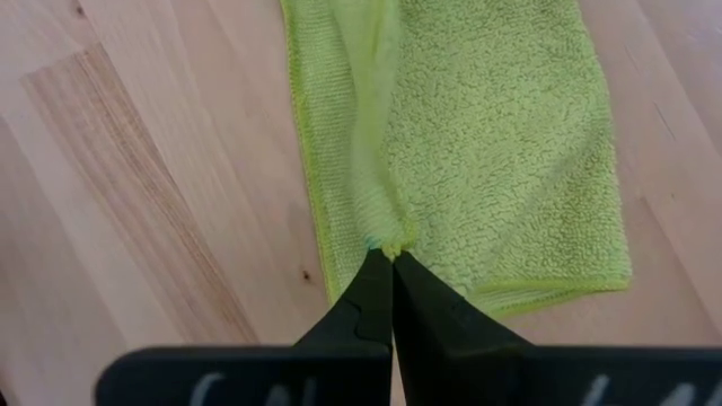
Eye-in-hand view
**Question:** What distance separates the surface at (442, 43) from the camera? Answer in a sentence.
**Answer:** It's 16.1 cm away.

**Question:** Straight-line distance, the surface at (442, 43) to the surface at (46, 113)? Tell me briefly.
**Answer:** Just about 16.9 cm.

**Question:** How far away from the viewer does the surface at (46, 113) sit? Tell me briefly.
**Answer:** 15.0 cm.

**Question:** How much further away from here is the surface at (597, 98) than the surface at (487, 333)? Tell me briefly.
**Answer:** Around 10.4 cm, I think.

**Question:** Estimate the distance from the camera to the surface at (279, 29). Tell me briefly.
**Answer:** Maybe 16.1 cm.

